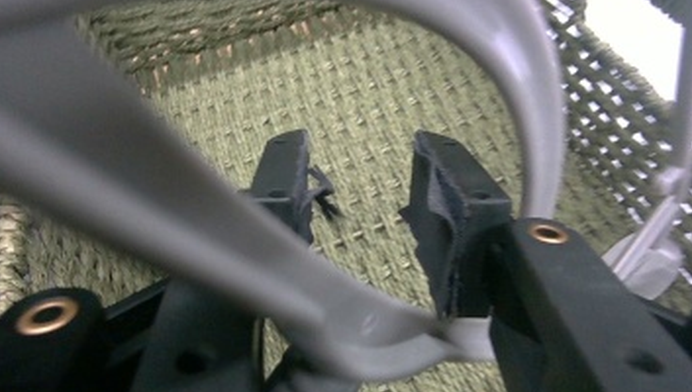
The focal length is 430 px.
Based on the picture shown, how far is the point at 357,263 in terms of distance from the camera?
23.5 centimetres

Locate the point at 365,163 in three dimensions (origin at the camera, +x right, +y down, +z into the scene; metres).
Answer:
(0.012, -0.021, 0.269)

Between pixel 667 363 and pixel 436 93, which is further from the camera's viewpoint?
pixel 436 93

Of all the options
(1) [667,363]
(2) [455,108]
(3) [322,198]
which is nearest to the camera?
(1) [667,363]

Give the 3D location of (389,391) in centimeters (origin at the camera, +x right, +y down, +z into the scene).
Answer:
(2.1, 9.7, 21.4)

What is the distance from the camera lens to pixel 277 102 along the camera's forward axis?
294 mm

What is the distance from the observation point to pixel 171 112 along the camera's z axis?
0.956ft

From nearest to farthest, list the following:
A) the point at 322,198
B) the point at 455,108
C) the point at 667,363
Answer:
1. the point at 667,363
2. the point at 322,198
3. the point at 455,108

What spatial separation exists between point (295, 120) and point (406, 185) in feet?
0.288

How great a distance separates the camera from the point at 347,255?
0.238 metres

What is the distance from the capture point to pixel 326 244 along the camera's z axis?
0.242 metres

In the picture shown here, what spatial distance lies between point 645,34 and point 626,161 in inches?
5.15

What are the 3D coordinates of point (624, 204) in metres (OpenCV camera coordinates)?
(0.162, 0.005, 0.251)

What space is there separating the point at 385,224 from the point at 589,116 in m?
0.145

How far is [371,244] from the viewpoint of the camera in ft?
0.792

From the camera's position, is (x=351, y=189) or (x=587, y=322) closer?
(x=587, y=322)

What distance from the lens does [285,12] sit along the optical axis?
1.042 feet

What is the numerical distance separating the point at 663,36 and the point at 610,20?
37 millimetres

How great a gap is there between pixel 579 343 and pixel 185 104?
0.291 metres

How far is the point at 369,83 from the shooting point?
30.1 centimetres

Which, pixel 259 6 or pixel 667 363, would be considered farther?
pixel 259 6

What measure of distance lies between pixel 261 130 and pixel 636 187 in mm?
230

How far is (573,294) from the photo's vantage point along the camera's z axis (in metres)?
0.063
